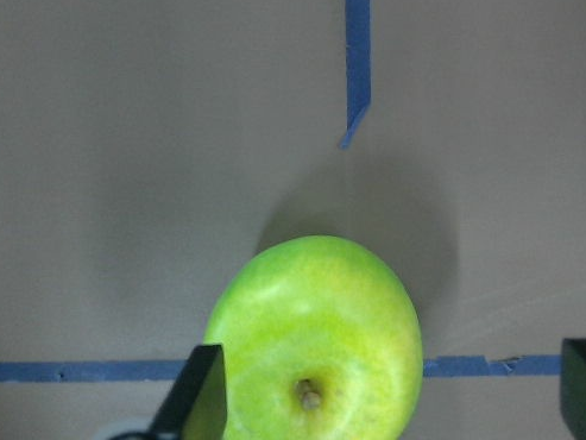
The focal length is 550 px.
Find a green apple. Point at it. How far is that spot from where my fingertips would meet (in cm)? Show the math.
Where the fingertips would meet: pixel (389, 353), depth ≈ 16.0 cm
Green apple: pixel (315, 326), depth ≈ 17.6 cm
Forward = object depth − fingertip depth = 17.6 − 16.0 = 1.6 cm
Right of the fingertips ≈ -2.2 cm
Down from the fingertips ≈ -0.3 cm
Straight-line distance = √(forward² + right² + down²) = √(1.6² + (-2.2)² + (-0.3)²) = 2.7 cm
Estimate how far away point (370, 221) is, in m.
0.233
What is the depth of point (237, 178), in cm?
23.1
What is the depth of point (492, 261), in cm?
23.5
